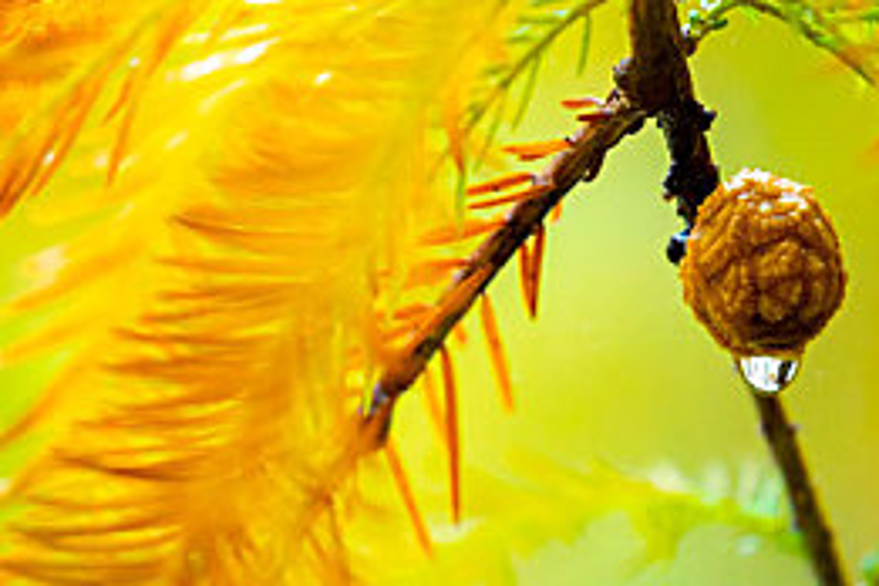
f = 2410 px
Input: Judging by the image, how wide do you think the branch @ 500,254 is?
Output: About 0.3 cm
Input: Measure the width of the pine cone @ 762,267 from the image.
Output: About 1.6 cm
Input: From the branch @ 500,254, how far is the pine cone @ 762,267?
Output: About 2.8 cm
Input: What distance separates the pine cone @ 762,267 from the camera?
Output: About 23.9 cm
